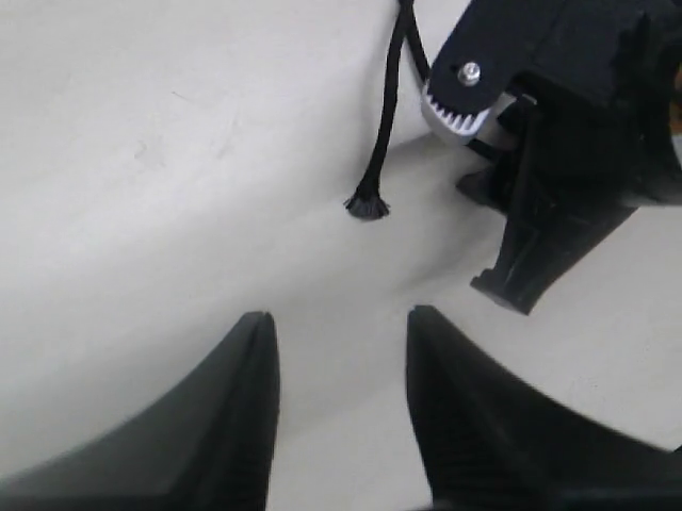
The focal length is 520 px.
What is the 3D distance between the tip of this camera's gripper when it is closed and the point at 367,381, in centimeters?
18.5

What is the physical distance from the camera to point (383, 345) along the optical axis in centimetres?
29.8

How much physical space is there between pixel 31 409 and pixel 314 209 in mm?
173

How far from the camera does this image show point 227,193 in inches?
10.91

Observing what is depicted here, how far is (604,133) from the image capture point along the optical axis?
7.35 inches

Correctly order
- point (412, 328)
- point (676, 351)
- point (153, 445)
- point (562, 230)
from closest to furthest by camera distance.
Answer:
point (153, 445)
point (412, 328)
point (562, 230)
point (676, 351)

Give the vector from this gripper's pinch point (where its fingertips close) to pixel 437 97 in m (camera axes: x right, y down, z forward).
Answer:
(0.033, -0.079, 0.066)

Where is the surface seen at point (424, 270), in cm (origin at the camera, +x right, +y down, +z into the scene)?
(4.9, 2.3, 30.2)

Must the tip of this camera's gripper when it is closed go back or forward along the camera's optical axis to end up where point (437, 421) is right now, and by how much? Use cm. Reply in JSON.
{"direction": "back", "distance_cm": 2.5}

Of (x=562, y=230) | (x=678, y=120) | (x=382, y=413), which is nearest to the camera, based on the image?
(x=678, y=120)

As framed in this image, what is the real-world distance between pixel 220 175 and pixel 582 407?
25.8cm

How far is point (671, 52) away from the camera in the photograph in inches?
6.54

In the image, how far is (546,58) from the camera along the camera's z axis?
0.588 ft

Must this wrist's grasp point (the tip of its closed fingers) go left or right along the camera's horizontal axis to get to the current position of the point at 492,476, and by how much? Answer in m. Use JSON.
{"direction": "right", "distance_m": 0.017}

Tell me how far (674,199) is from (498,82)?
72 millimetres

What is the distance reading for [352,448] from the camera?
0.30 metres

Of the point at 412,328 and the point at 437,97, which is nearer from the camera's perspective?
the point at 412,328

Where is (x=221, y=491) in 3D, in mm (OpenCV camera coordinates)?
(-15, 34, 68)

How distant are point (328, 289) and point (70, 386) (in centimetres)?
13.8

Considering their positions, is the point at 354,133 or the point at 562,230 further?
the point at 354,133

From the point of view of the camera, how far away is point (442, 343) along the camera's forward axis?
9.7cm

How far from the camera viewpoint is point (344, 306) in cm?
29.3

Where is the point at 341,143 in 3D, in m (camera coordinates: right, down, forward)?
(0.001, -0.049, 0.289)

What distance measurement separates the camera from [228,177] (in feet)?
0.91

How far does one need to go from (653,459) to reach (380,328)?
24.1 centimetres

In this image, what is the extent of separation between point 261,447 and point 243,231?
0.614 feet
